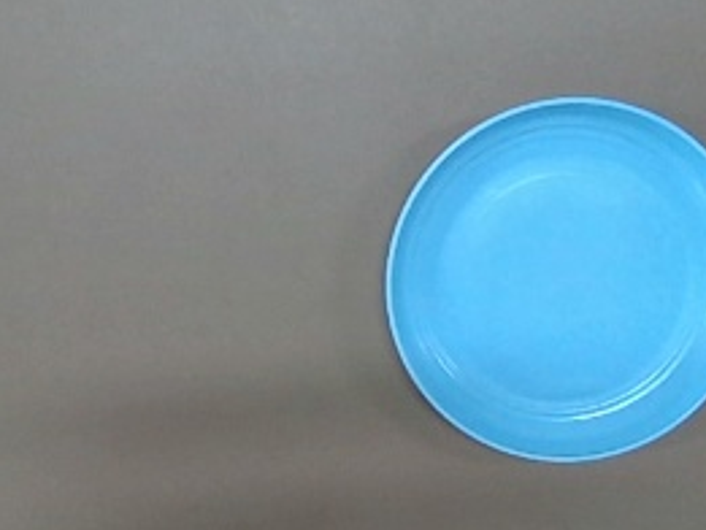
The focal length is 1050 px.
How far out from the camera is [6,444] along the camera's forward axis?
590 mm

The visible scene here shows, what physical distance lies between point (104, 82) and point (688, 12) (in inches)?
12.48

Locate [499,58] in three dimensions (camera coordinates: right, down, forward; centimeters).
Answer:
(7.8, -11.1, 57.3)

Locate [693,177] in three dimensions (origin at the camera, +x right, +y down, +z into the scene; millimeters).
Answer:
(181, -46, 568)

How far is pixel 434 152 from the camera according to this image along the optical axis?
1.897 feet

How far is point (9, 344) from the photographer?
583 millimetres

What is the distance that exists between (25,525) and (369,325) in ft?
0.758

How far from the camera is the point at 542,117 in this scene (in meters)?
0.564

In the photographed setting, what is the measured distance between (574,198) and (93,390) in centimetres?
28.8

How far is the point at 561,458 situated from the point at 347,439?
0.119m

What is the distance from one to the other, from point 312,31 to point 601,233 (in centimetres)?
19.2

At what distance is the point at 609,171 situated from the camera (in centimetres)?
57.6

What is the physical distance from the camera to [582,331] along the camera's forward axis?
0.586 metres

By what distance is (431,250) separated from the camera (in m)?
0.573

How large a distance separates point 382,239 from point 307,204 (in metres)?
0.046

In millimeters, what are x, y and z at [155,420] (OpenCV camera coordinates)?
(-113, 89, 590)

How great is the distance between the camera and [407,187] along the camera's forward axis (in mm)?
580

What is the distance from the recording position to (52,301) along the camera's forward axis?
58.1cm
